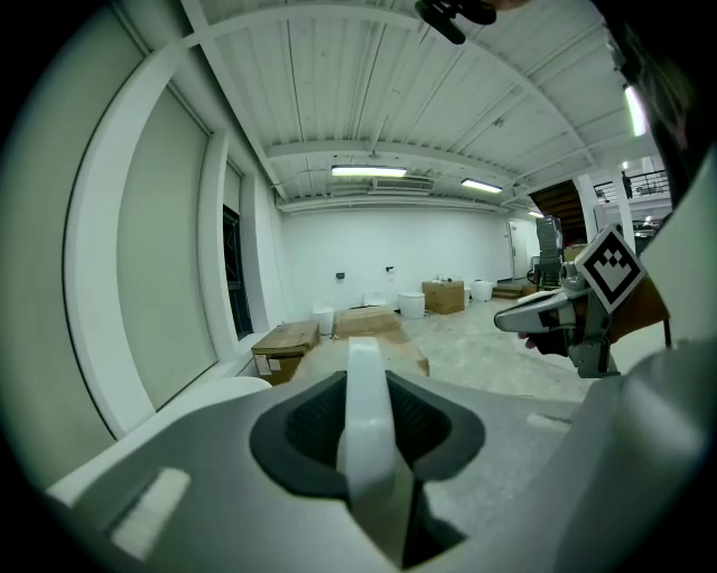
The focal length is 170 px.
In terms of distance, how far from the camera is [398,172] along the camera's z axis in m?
2.21

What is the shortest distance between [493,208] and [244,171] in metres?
5.50

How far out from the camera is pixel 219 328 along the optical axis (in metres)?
1.08

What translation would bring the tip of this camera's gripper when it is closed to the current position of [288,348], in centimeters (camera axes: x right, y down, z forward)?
(-51.8, 36.5, 101.5)

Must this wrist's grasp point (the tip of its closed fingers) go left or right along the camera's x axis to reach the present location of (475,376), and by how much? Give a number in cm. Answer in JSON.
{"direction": "right", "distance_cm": 98.8}

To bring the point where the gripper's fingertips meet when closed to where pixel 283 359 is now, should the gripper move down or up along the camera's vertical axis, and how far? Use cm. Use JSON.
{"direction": "down", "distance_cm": 44.8}

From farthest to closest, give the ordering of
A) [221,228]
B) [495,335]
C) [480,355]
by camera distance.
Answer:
[495,335] → [480,355] → [221,228]

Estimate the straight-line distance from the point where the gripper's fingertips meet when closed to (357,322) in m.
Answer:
1.22

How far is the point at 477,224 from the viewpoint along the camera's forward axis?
3.89 metres

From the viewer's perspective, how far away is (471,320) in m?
2.54

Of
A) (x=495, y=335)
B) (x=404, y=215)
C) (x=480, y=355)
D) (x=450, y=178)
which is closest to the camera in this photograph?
(x=480, y=355)

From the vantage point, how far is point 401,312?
3514 millimetres

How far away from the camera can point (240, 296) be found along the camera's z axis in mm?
1810

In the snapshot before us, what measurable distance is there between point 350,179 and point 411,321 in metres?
2.87

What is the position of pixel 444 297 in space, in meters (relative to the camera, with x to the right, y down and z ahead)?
(1.613, 0.134, 3.053)

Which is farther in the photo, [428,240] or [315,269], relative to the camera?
[428,240]

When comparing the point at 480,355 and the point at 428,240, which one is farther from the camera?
the point at 428,240

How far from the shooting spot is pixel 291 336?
134.8 centimetres

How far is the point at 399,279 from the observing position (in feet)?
11.81

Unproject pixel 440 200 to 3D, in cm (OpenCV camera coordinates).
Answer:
(178.0, -197.4, 327.9)

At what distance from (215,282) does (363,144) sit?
2.30 m

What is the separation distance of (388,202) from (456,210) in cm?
199.7

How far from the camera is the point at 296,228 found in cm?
316.3

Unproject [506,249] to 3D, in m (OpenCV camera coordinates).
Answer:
(4.499, -1.266, 4.167)

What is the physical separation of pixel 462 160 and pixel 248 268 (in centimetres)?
350.0

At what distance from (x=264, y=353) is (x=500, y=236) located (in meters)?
6.08
